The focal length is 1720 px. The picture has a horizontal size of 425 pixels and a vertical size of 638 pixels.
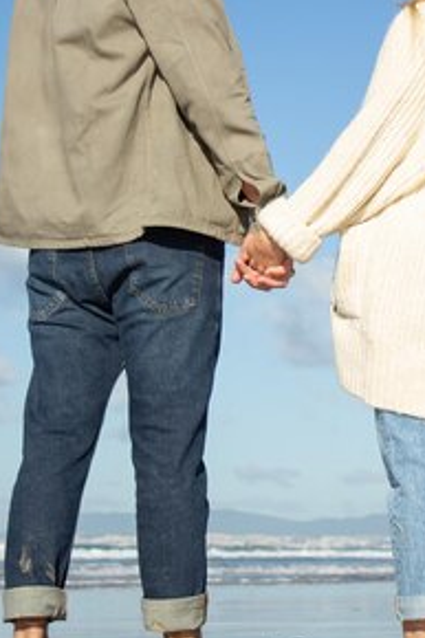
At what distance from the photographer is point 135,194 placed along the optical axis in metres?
3.98

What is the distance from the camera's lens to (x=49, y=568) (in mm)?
4130

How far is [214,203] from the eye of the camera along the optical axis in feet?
13.3

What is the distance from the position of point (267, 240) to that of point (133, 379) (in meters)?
0.50

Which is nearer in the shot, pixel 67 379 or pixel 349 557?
pixel 67 379

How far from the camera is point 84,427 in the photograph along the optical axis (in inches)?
164

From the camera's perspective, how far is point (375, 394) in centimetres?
423

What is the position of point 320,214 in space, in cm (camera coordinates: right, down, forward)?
(26, -25, 420)

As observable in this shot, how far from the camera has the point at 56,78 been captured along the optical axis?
4.13m

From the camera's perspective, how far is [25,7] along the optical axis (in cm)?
425

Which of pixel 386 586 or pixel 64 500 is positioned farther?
pixel 386 586

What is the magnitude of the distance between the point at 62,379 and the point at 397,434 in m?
0.83

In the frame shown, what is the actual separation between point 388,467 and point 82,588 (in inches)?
268

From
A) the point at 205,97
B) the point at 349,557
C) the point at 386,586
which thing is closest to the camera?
the point at 205,97

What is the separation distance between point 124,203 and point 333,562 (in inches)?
566

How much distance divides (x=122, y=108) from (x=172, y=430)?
2.49ft

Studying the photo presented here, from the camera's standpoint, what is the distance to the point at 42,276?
414cm

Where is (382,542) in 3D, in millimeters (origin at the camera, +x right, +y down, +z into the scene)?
(2551, 3348, 26197)

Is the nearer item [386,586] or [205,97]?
[205,97]

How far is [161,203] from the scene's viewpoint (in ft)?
13.0

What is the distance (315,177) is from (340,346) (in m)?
0.43

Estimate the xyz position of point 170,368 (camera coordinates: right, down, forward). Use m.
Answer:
(-0.09, 0.11, 3.93)

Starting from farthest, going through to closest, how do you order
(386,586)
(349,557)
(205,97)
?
(349,557) → (386,586) → (205,97)
